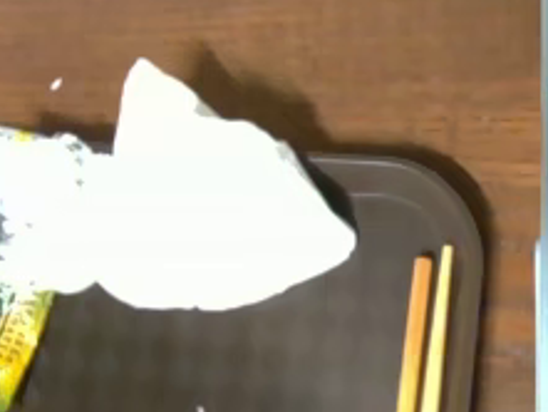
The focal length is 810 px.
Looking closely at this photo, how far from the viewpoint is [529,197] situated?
1.106ft

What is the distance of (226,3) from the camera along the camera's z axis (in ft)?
1.379

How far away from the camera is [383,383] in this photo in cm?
33.7

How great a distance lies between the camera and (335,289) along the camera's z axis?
0.356m

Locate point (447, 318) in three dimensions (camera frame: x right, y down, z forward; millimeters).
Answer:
(73, 47, 331)

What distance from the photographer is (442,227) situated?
344 mm

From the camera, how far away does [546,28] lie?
252mm

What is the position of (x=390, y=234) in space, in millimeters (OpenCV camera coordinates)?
(52, 12, 354)

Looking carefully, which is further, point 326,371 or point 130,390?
point 130,390

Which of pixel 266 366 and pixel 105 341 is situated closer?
pixel 266 366

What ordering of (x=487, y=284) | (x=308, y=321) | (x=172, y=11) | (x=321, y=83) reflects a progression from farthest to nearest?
(x=172, y=11) → (x=321, y=83) → (x=308, y=321) → (x=487, y=284)

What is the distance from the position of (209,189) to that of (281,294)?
0.182 ft

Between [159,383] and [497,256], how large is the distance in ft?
0.522

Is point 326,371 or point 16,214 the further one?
point 16,214

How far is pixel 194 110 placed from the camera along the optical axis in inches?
14.47

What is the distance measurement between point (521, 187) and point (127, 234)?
172 mm

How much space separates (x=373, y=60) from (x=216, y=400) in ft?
0.557

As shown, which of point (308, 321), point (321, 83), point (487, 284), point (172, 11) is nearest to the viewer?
point (487, 284)

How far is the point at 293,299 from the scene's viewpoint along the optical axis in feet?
1.189

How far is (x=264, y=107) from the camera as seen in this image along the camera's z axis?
0.397 metres

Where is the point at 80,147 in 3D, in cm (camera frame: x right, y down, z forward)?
(-8.4, -2.6, 40.0)

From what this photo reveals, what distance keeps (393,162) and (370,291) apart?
0.058 m

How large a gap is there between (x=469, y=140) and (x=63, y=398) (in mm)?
216
